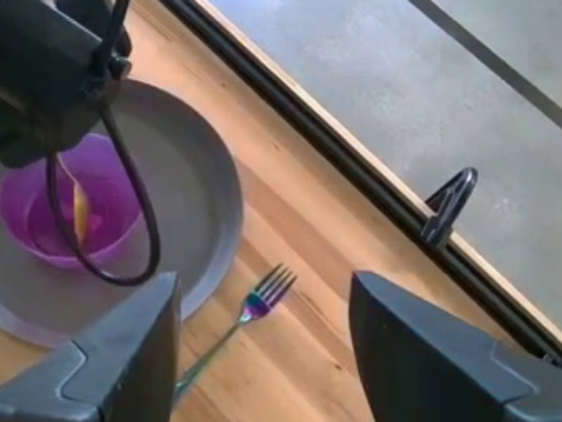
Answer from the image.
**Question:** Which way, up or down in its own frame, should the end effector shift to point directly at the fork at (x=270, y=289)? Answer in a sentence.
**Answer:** To aim directly at the fork at (x=270, y=289), the end effector must shift, in its own frame, down.

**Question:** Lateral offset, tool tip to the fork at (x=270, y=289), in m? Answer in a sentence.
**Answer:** The sideways correction needed to align the end effector with the fork at (x=270, y=289) is 0.037 m to the right.

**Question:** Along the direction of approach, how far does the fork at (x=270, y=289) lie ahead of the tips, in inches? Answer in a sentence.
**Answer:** The remaining forward travel before the fingers are even with the fork at (x=270, y=289) is 13.1 in.

